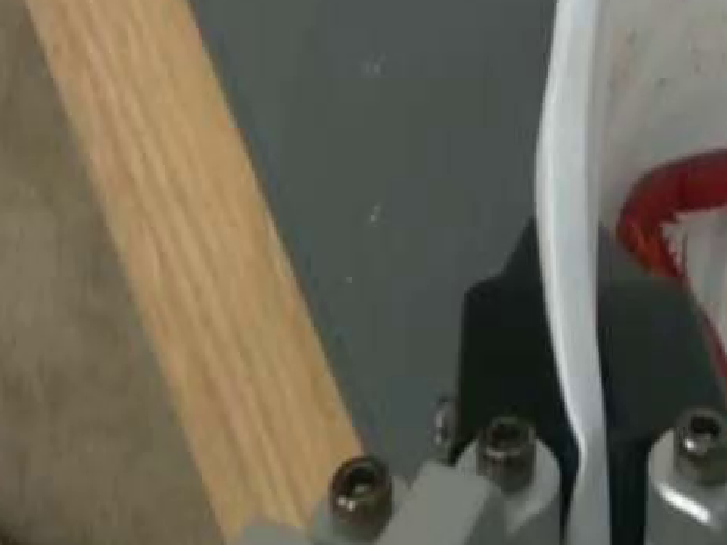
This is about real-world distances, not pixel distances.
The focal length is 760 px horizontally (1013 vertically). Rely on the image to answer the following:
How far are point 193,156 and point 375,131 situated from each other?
0.04 metres

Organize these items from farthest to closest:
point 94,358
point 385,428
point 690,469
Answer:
point 94,358, point 385,428, point 690,469

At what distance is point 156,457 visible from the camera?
3.124 ft

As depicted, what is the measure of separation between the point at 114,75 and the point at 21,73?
2.988 ft

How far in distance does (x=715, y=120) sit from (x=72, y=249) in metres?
0.92

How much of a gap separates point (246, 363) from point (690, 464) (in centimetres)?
10.8

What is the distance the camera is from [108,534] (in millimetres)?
944

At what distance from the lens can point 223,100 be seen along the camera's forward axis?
182mm

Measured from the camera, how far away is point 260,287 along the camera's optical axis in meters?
0.18

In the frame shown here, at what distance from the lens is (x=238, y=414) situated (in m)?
0.17

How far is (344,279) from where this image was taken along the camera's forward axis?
0.574ft

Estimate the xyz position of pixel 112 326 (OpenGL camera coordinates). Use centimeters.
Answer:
(-28.9, -4.5, -97.2)

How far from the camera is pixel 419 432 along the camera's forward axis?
0.559 feet

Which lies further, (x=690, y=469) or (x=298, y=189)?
(x=298, y=189)

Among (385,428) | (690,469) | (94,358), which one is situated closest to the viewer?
(690,469)

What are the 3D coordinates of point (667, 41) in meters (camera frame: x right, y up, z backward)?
(0.067, 0.038, -0.157)

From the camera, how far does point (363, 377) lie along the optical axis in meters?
0.17

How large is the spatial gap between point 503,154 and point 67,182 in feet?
2.97

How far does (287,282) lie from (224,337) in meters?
0.02

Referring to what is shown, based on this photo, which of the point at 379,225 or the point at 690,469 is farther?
the point at 379,225

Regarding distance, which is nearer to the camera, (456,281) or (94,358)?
(456,281)

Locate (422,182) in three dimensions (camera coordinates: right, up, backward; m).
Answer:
(0.014, 0.016, -0.177)

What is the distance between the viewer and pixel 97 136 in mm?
182
